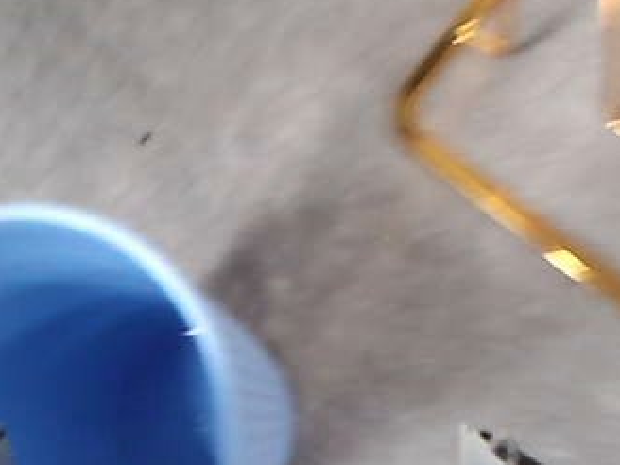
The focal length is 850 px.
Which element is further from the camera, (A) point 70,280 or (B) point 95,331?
(B) point 95,331

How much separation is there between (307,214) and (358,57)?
48 mm

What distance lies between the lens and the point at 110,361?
0.785 ft

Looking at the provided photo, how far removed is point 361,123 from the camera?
0.249m

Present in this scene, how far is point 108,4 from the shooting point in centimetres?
27.2

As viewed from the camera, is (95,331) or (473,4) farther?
(473,4)

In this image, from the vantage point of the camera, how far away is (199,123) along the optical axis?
10.20 inches

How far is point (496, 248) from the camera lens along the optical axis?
236 millimetres

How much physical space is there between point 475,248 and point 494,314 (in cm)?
1.9

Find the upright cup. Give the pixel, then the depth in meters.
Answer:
(40, 441), 0.207 meters

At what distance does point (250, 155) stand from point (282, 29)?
3.9 centimetres

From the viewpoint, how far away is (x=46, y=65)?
0.273 metres

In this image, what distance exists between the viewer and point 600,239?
23.0 cm

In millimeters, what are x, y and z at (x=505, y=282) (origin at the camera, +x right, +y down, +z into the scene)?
(53, 14, 234)

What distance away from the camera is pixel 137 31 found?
268mm

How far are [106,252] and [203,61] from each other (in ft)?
0.376

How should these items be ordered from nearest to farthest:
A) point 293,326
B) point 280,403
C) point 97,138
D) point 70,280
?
1. point 70,280
2. point 280,403
3. point 293,326
4. point 97,138

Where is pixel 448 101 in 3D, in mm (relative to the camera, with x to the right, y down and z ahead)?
(39, -36, 244)
